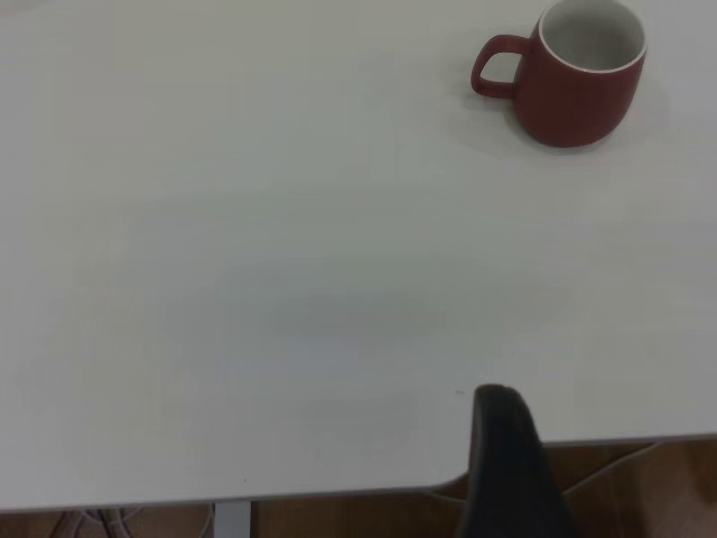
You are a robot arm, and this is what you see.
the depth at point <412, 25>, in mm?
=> 634 mm from the camera.
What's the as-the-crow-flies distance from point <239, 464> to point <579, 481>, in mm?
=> About 1025 mm apart.
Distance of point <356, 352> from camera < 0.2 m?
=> No.
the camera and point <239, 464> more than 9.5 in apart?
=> Yes.
